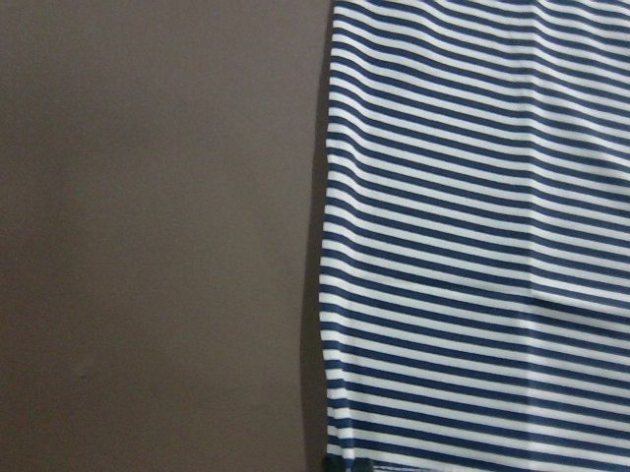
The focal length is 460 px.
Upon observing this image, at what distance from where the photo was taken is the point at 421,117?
207mm

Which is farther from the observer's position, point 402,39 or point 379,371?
point 402,39

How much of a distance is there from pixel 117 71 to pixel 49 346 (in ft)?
0.350

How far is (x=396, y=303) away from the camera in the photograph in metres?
0.186

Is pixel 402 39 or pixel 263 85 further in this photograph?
pixel 402 39

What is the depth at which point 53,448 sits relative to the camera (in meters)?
0.159

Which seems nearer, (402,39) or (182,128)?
(182,128)

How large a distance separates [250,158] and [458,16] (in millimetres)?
129

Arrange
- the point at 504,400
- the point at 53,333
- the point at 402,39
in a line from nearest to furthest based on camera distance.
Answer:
the point at 53,333 < the point at 504,400 < the point at 402,39

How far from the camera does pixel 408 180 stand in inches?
7.80

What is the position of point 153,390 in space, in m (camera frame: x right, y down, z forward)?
(-0.059, 0.055, 0.165)

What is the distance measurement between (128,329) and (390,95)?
0.146 m

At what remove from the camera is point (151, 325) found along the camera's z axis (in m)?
0.168

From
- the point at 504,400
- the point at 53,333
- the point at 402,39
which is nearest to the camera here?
the point at 53,333

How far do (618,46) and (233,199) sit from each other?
0.211m

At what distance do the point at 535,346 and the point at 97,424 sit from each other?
173 millimetres

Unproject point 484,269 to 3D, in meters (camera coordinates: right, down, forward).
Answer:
(0.072, 0.013, 0.195)

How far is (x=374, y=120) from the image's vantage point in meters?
0.201

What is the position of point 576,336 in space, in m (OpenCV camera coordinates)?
(0.111, 0.042, 0.195)

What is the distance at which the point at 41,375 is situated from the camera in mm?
162

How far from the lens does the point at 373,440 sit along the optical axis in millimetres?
172

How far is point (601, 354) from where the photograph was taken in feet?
0.638

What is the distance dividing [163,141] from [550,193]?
6.65 inches
